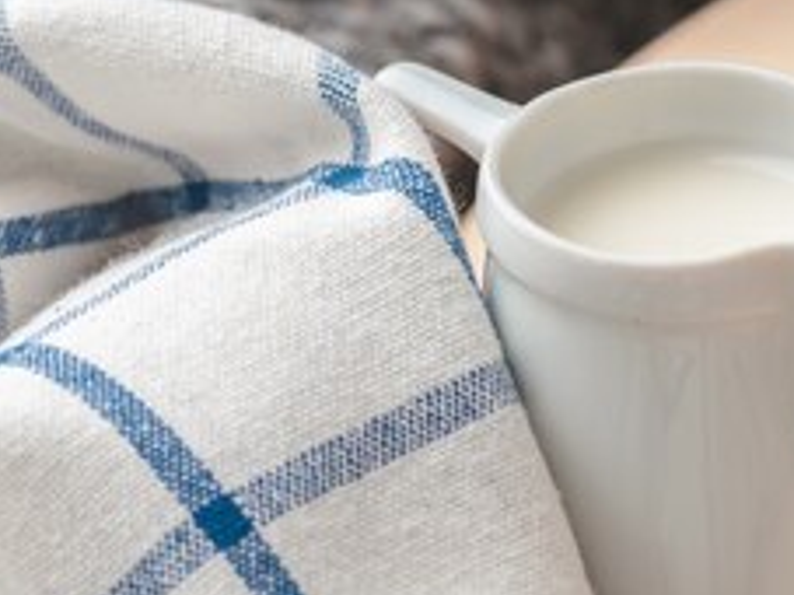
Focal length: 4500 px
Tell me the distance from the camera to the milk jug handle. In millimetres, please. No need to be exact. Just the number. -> 566
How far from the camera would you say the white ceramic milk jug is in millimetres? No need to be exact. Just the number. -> 536
